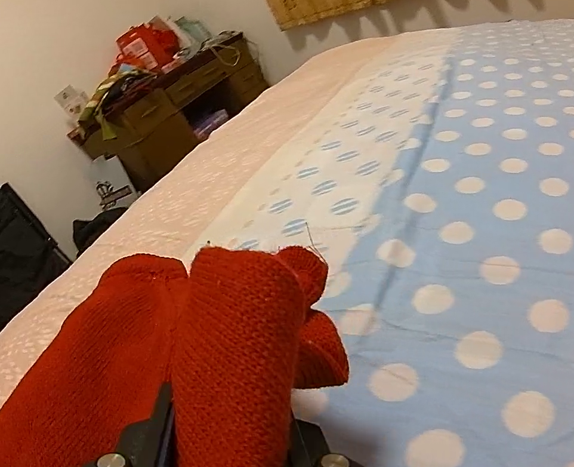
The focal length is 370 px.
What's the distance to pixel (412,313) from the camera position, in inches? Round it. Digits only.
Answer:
9
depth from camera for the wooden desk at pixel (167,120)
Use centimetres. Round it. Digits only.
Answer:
173
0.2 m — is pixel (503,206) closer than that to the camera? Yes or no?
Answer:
no
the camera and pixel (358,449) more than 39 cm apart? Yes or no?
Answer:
no
